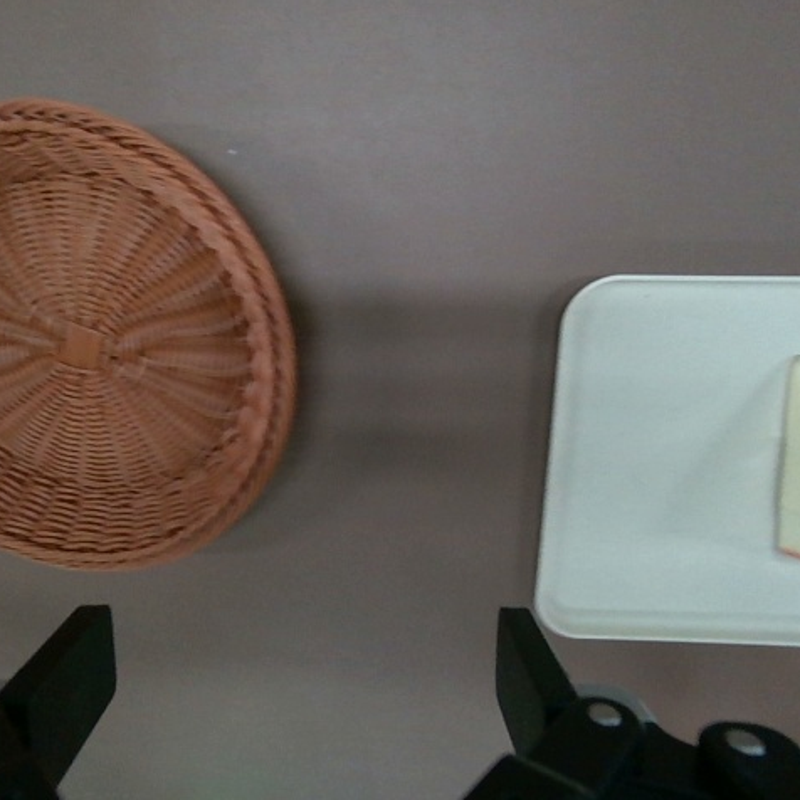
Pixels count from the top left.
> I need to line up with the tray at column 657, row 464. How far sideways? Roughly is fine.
9 inches to the right.
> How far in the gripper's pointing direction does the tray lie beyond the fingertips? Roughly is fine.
Approximately 11 inches.
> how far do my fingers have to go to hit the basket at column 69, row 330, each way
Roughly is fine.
7 inches to the left / 2 inches up / 11 inches forward.
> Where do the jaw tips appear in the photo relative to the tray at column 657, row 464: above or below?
Below.
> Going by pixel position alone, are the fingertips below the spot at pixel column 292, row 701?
No.
